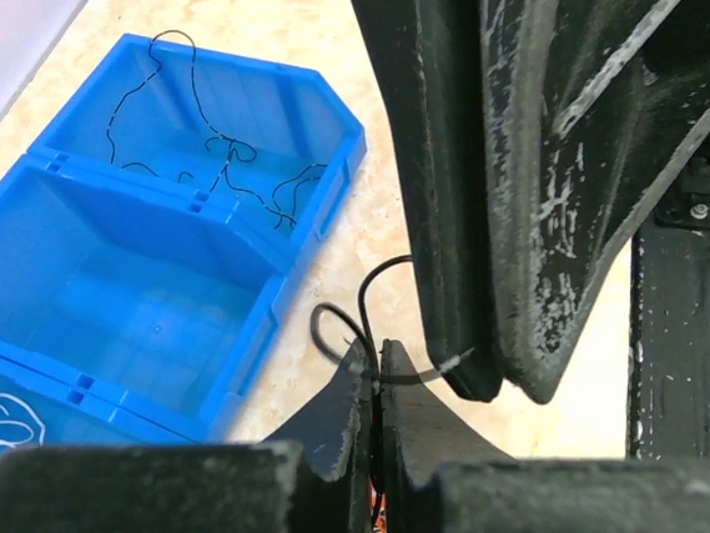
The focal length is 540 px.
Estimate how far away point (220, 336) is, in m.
0.470
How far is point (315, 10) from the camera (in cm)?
66.9
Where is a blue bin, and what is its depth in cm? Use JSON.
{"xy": [114, 283], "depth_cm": 50.4}
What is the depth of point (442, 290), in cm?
7.8
